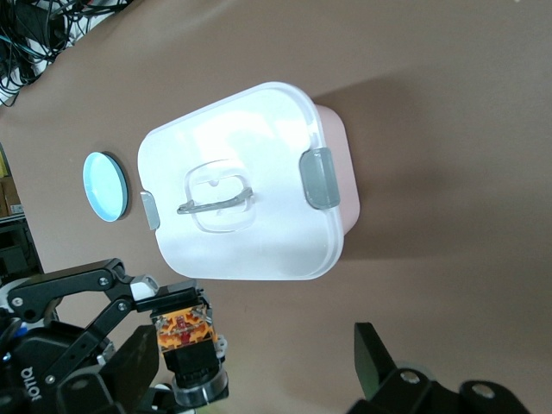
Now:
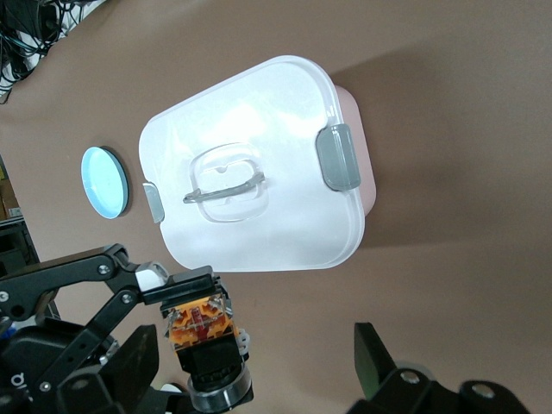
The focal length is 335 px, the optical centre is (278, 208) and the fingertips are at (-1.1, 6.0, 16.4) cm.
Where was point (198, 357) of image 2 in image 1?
[181, 358]
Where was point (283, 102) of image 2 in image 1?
[270, 124]
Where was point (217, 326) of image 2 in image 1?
[198, 332]
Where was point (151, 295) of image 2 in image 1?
[143, 304]
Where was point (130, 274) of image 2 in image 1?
[126, 286]
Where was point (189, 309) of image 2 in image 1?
[174, 317]
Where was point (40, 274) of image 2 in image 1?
[50, 284]
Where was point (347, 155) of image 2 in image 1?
[327, 177]
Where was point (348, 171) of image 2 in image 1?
[327, 191]
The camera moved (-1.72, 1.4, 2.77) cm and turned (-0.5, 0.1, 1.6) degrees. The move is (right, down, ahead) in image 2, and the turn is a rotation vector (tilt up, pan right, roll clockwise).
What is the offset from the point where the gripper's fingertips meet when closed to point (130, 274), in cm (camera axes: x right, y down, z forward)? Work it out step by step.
Same point in image 1: (126, 286)
Lens distortion: small, but the parallax is too slight for a reliable depth
Depth by eye ≈ 17.7 cm
Right of the camera = (x - centre x) × depth / focal length = (130 - 278) × 17.7 / 335 = -7.8 cm
Down from the camera = (y - centre y) × depth / focal length = (274 - 208) × 17.7 / 335 = 3.5 cm
Offset = (right, down, depth) - fingertips = (-7.8, 3.5, 17.7) - (-1.1, 6.0, 16.4) = (-6.7, -2.5, 1.3) cm
If I closed now, would that point be between the fingertips? no
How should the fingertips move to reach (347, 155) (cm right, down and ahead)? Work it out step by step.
Same point in image 1: (327, 177)
Lens distortion: small
Without the rotation = (327, 177) rotated by (0.5, -0.1, -1.6) degrees = (326, 173)
Disparity in x = 326 - 347 = -21 px
Pixels from centre = 326 - 278 = 48 px
Depth = (focal length × move right - pixels from centre × move ahead) / disparity = (335 × (-1.72) - 48 × 2.77) / (-21) = (-576.2 - 132.96) / (-21) = -709.16 / (-21) = 33.8 cm
Right of the camera = (x - centre x) × depth / focal length = (347 - 278) × 33.8 / 335 = 7.0 cm
Down from the camera = (y - centre y) × depth / focal length = (155 - 208) × 33.8 / 335 = -5.3 cm
Offset = (right, down, depth) - fingertips = (7.0, -5.3, 33.8) - (-1.1, 6.0, 16.4) = (8.1, -11.3, 17.4) cm
If I closed now, would that point be between the fingertips? no
